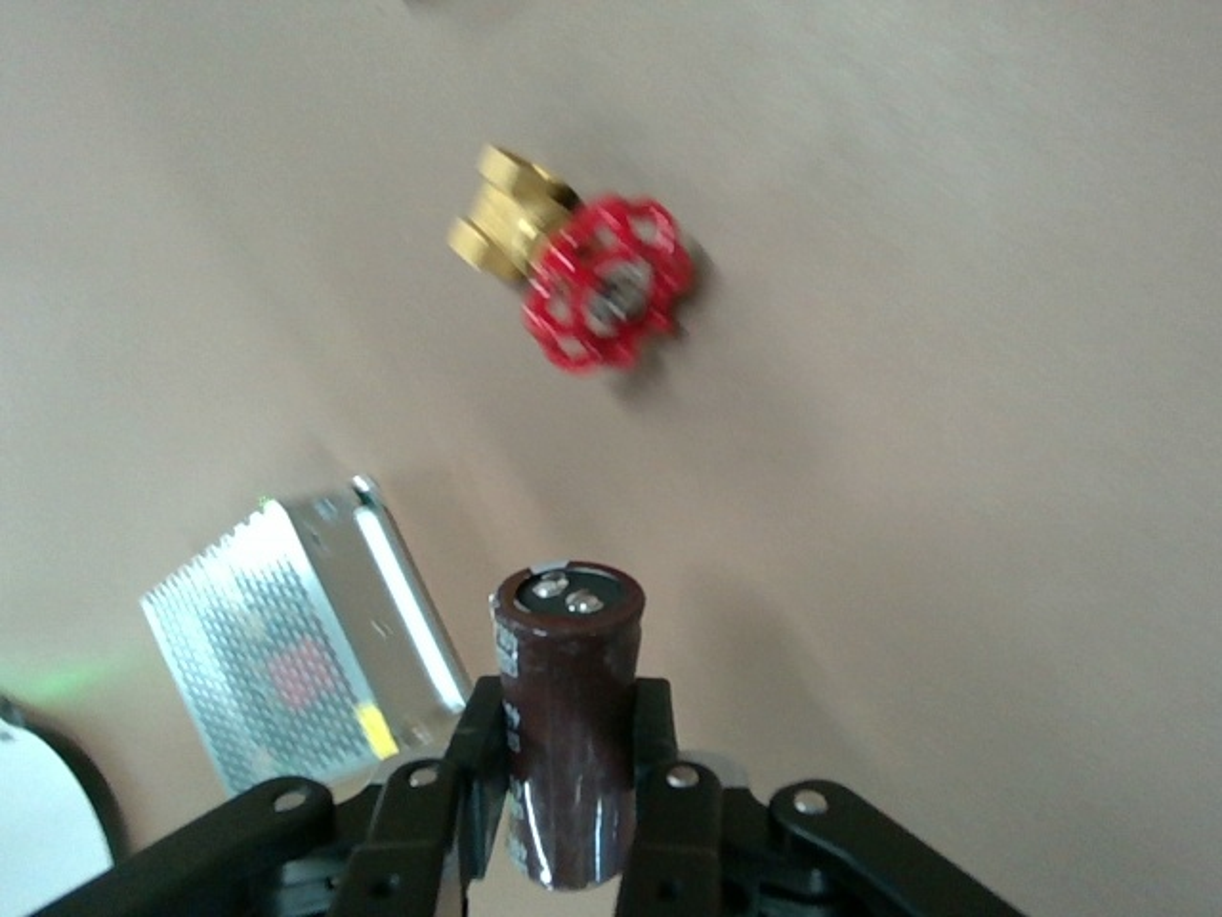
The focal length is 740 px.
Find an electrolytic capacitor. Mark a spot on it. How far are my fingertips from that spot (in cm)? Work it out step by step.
Where the fingertips would meet: at (570, 746), depth: about 16.4 cm
Electrolytic capacitor: at (571, 717), depth: about 13.8 cm
Ahead = object depth - fingertip depth = 13.8 - 16.4 = -2.6 cm
Right of the fingertips: about 0.2 cm
Down from the fingertips: about -1.5 cm
Distance = sqrt(ahead^2 + right^2 + down^2) = sqrt((-2.6)^2 + 0.2^2 + (-1.5)^2) = 3.0 cm
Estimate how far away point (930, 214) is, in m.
0.190
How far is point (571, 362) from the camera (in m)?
0.203
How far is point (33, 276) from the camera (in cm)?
37.5
